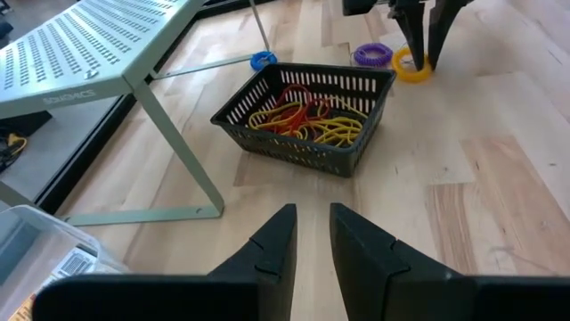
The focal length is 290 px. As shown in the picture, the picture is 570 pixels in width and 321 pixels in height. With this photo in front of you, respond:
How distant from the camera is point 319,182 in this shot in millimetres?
272

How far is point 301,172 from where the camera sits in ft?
0.936

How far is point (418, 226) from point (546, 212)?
86 millimetres

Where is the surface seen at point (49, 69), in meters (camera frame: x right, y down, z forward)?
(-0.179, -0.071, 0.215)

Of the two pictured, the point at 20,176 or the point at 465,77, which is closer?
the point at 465,77

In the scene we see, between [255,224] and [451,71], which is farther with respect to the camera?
[451,71]

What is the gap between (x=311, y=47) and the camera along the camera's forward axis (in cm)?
46.1

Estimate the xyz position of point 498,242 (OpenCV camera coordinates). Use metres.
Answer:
(0.144, 0.055, 0.195)

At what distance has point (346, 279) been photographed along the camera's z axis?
0.084 m

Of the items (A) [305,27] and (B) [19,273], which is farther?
(A) [305,27]

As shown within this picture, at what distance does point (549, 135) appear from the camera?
0.242m

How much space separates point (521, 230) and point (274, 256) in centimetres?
21.3

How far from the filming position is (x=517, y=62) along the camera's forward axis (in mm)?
312

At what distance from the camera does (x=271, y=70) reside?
13.54 inches

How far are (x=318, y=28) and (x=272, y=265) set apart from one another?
51.1 centimetres

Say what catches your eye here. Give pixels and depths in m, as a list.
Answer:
- black basket (306, 116): 0.326 m

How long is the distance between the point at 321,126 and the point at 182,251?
18.4 centimetres

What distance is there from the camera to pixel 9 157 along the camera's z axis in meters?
2.401
